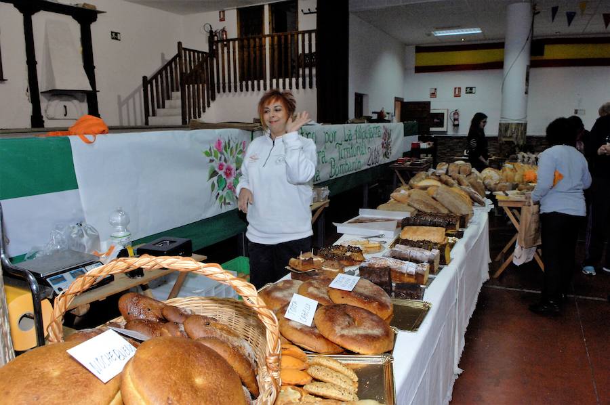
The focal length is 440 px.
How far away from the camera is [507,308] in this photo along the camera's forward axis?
12.1ft

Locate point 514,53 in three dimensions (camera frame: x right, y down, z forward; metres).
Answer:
(4.56, -3.25, 9.60)

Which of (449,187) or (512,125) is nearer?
(449,187)

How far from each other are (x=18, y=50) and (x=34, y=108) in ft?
3.67

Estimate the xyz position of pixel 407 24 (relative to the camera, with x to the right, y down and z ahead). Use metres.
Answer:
(2.74, -4.79, 11.80)

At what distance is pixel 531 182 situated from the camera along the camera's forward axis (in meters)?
5.42

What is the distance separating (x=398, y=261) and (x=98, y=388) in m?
1.51

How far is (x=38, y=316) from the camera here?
133cm

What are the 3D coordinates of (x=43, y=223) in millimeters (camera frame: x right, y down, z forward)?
(-1252, 102, 2107)

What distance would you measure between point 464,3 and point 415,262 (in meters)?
9.48

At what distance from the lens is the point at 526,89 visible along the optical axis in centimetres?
992

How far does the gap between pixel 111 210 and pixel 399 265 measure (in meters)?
1.60

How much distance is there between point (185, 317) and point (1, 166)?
1.33 metres

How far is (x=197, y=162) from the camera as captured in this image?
10.4 ft

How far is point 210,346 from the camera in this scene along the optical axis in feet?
3.30

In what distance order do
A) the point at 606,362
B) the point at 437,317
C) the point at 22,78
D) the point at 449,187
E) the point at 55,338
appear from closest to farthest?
the point at 55,338, the point at 437,317, the point at 606,362, the point at 449,187, the point at 22,78

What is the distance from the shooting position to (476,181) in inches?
172

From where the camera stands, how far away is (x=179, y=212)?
2.98 m

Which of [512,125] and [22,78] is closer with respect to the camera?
[22,78]

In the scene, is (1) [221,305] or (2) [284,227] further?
(2) [284,227]

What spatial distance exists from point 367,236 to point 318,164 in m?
2.15

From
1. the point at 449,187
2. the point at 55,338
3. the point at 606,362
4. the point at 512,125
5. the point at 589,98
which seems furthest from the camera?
the point at 589,98

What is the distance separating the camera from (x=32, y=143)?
6.80 feet
